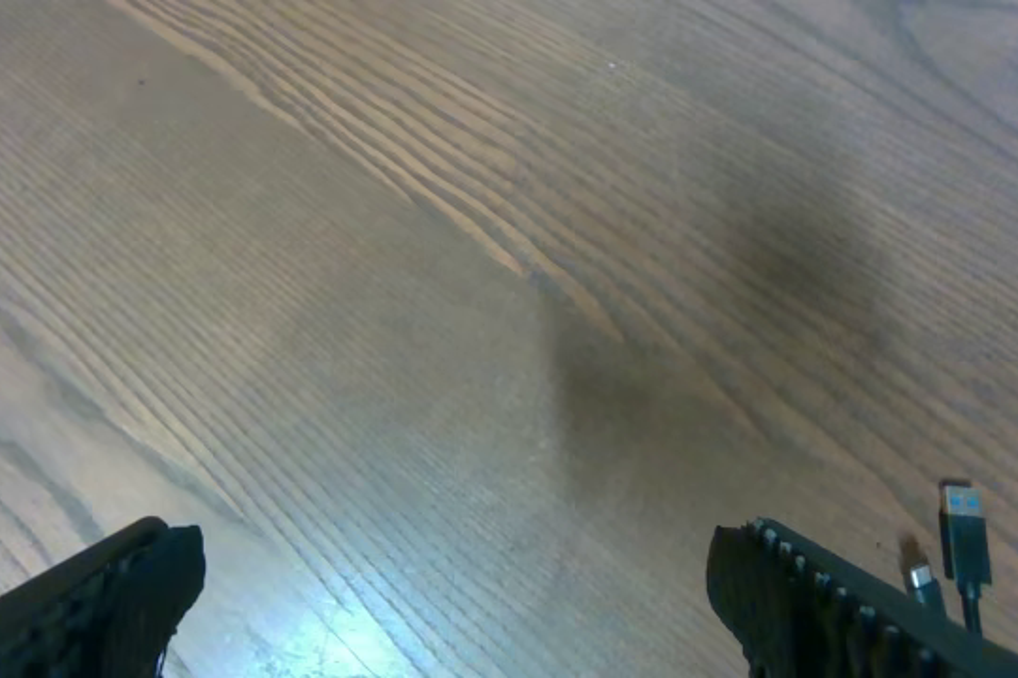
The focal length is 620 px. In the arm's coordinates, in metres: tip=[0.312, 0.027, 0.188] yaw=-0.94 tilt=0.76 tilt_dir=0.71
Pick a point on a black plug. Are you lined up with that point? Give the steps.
Black plug: at (964, 520)
Spot straight below the gripper: (490, 537)
Error right in the image ≈ 0.207 m
Error up in the image ≈ 0.007 m
Image right, in the arm's axes = (cos(yaw), sin(yaw)) = (cos(-0.94), sin(-0.94)) = (0.590, -0.808)
Image up, in the arm's axes = (-sin(yaw), cos(yaw)) = (0.808, 0.590)
Move = error right * image right + error up * image up = 0.207 * (0.590, -0.808) + 0.007 * (0.808, 0.590) = (0.128, -0.163) m
New position = tip + move = (0.312, 0.027) + (0.128, -0.163) = (0.440, -0.136) m
Distance to move = sqrt(0.128^2 + (-0.163)^2) = 0.207 m
Lined up (within 0.02 m)? 0.207 >= 0.02, so no
